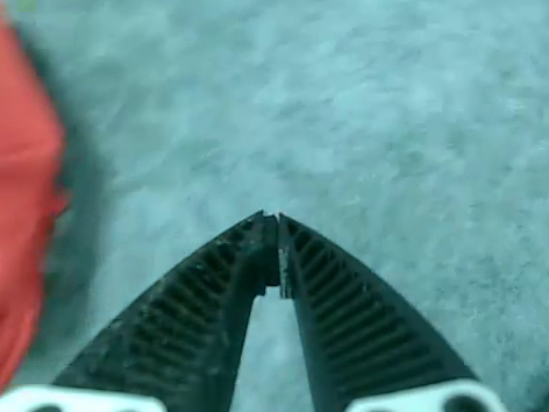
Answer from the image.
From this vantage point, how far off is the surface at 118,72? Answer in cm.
15.2 centimetres.

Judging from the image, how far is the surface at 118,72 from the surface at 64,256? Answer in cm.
5.5 centimetres.

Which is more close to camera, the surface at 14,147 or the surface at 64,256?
The surface at 14,147.

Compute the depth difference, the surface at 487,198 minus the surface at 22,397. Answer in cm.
8.0 centimetres.

